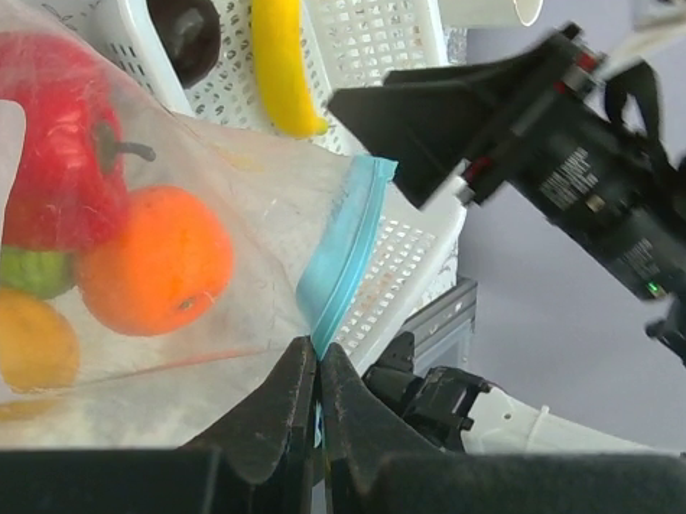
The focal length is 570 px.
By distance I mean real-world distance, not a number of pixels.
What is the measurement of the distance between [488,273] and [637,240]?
608 mm

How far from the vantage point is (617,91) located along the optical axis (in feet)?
0.902

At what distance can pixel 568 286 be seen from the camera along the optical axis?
81.0 cm

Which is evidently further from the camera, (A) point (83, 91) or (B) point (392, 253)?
(B) point (392, 253)

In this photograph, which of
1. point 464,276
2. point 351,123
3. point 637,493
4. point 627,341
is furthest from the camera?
point 464,276

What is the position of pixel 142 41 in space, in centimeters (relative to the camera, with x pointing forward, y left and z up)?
(26.4, 9.4, 10.0)

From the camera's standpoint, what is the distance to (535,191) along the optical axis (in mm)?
294

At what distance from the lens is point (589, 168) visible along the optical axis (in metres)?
0.274

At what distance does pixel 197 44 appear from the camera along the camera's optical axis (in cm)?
33.3

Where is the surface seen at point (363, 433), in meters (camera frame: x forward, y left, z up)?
(0.084, -0.003, -0.026)

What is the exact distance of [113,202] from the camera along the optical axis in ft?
0.699

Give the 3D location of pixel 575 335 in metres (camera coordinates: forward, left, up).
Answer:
(0.825, -0.336, -0.114)

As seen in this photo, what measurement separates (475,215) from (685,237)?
0.587 meters

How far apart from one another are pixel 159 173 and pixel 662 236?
0.755 feet

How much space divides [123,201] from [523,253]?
710 mm

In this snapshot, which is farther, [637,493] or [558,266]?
[558,266]

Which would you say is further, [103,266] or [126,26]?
[126,26]

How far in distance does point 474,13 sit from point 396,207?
0.713 ft

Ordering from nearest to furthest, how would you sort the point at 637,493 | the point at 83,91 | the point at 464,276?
the point at 637,493, the point at 83,91, the point at 464,276

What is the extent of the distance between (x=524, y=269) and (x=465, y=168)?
58.8cm

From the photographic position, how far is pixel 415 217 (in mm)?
575

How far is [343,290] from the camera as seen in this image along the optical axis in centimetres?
13.6

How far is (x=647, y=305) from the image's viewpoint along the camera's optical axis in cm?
75.1
